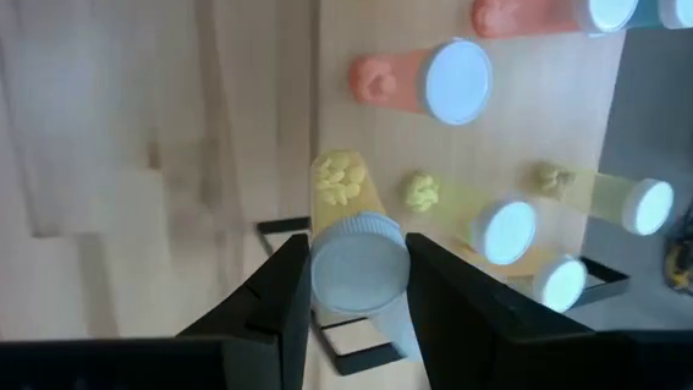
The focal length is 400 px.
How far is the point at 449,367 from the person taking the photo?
3.07 inches

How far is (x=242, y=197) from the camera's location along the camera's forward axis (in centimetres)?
32.0

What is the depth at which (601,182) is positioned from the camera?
0.211 meters

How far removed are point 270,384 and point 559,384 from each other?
0.037m

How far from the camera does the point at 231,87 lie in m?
0.294

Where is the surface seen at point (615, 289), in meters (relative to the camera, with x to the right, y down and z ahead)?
(0.169, 0.059, 0.256)

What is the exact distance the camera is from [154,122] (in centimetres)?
27.8

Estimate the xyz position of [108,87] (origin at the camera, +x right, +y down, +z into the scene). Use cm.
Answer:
(-16.2, -7.3, 26.0)

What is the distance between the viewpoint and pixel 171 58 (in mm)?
272

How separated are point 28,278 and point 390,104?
0.282m

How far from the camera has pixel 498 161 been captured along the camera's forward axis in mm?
228

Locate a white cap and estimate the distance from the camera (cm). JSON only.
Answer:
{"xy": [357, 262], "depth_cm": 9.5}

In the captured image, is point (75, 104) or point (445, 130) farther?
point (75, 104)

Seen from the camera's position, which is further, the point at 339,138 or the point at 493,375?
the point at 339,138

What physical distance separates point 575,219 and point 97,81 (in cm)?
33.3

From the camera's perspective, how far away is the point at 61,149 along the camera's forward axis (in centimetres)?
25.8

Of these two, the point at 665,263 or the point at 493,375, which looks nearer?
the point at 493,375

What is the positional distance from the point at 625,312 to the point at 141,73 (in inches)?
105.67
